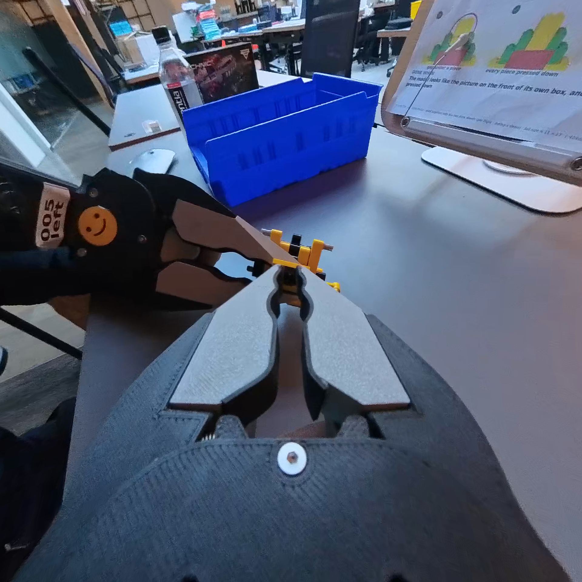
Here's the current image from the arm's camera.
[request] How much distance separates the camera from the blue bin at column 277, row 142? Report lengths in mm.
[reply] 354 millimeters.
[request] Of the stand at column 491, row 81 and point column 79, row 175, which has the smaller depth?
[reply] The stand at column 491, row 81.
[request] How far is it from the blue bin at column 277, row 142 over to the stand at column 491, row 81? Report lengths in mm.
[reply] 254 millimeters.
